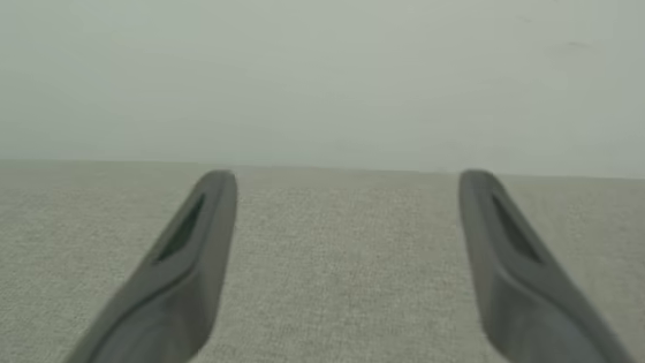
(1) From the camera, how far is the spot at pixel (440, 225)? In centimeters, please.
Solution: 40.3 centimeters
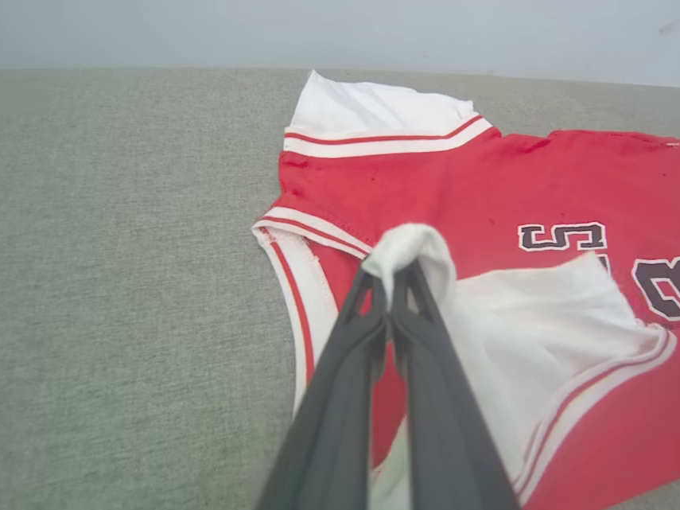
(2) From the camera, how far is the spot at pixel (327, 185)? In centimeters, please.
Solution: 26.0 centimeters
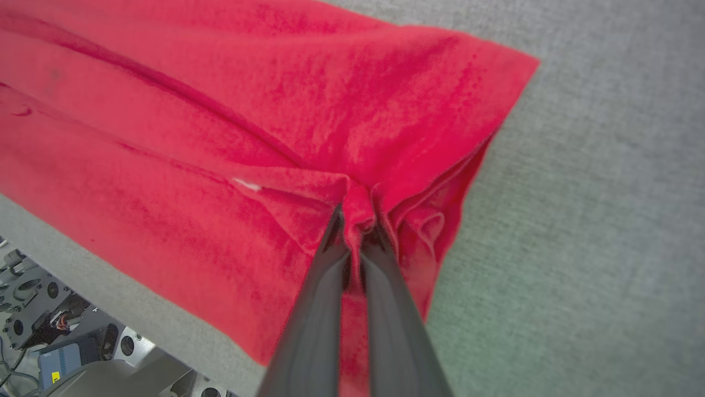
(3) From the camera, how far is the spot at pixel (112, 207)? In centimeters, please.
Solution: 12.4 centimeters
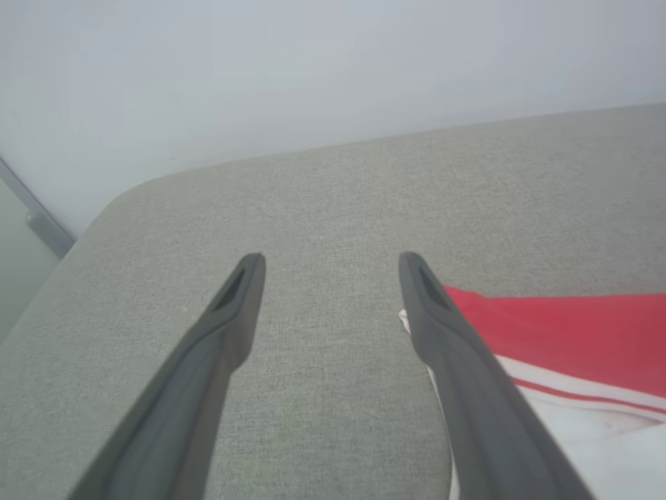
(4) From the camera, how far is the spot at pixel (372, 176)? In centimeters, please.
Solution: 37.8 centimeters
